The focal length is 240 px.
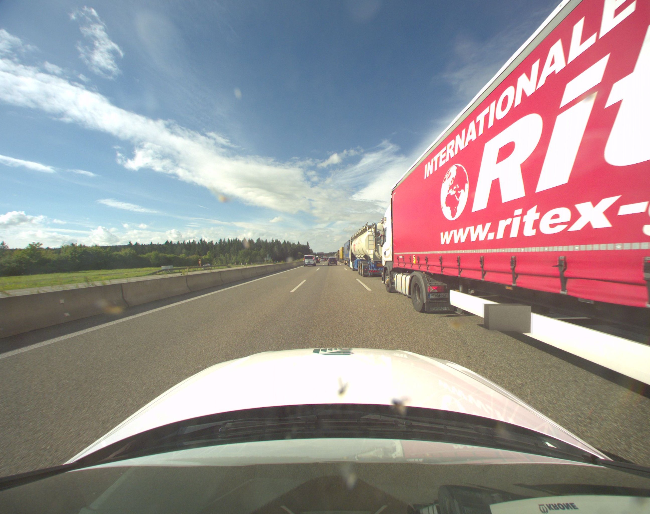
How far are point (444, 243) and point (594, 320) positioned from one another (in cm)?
251

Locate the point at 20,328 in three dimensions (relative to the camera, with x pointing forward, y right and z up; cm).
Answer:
(523, -666, -155)

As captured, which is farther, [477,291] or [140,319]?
[140,319]

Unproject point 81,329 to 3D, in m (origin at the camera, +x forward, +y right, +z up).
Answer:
(5.51, -5.62, -1.64)

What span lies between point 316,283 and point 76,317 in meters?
9.83

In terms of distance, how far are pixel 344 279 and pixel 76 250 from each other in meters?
67.5

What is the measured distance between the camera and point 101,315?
22.1 ft

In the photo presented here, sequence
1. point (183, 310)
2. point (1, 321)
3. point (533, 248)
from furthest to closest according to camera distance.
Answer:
point (183, 310)
point (1, 321)
point (533, 248)

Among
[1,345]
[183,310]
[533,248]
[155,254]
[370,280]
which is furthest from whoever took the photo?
[155,254]

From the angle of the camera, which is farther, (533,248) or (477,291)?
(477,291)

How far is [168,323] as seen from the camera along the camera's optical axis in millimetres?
5817

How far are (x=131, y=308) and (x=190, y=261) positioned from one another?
2755 inches

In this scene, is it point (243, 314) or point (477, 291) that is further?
point (243, 314)

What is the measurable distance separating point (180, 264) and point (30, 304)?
70.9 m

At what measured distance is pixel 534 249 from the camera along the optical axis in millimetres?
2816

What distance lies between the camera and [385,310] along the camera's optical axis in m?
6.74

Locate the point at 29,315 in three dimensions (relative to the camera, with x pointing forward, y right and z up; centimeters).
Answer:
(554, -682, -135)

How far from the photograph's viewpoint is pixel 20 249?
164ft

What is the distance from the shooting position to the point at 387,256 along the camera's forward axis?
33.9 feet

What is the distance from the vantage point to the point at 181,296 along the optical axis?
33.5ft

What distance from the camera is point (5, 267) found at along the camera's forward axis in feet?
143

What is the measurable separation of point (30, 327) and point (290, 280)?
12090mm

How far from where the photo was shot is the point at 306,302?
832 cm
